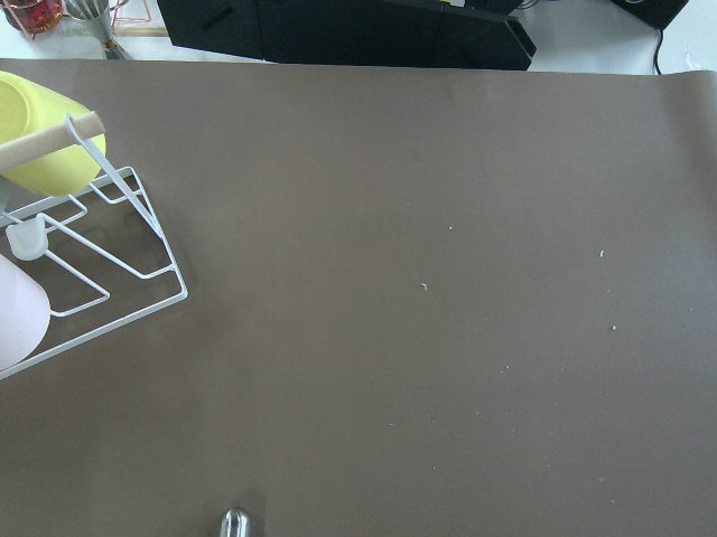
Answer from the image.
1. How far off is the spot at (x=441, y=461) from whoever took this picture?
~43.3 cm
2. Is the spot at (x=421, y=308) nearer the camera than the spot at (x=53, y=160) is? Return a boolean.
False
3. Q: distance between the spot at (x=441, y=461) and the spot at (x=421, y=308)?
~13.1 cm
4. Need depth of the spot at (x=376, y=257) from the camera.
~47.8 cm
5. Checking: how far is the spot at (x=304, y=150) from my camera right now?
~50.3 cm
